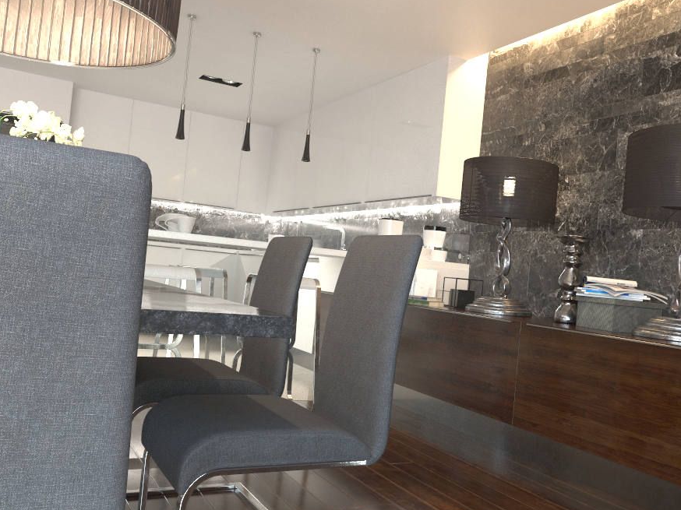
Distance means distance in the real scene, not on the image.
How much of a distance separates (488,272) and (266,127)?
13.8ft

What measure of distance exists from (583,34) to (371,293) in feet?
10.5

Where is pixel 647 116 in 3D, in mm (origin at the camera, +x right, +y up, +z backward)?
(1710, 773, -3699)

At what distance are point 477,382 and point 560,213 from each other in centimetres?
127

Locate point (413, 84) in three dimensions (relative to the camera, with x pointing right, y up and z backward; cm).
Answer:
(58, 134, -538)

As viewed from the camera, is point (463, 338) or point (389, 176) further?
point (389, 176)

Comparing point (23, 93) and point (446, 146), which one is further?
point (23, 93)

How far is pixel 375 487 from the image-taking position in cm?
275

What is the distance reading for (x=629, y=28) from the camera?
3879mm

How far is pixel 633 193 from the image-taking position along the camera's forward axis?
9.84 feet

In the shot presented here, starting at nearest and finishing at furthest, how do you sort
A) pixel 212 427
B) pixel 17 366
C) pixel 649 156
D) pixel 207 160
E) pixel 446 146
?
pixel 17 366 → pixel 212 427 → pixel 649 156 → pixel 446 146 → pixel 207 160

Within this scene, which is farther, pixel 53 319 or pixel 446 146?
pixel 446 146

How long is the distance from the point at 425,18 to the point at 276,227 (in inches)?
184

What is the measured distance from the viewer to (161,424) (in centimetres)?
167

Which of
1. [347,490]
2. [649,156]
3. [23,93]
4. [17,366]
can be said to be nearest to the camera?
[17,366]

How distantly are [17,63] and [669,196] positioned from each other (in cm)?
597

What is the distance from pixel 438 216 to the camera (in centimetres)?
546

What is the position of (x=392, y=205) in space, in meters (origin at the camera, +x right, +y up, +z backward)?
(0.45, 0.43, -5.86)

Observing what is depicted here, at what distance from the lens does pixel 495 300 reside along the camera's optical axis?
4.08 metres

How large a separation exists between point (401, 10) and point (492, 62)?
1.11 meters

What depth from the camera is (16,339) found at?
804 millimetres

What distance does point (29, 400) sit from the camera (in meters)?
0.82

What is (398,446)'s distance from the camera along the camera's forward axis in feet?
11.3
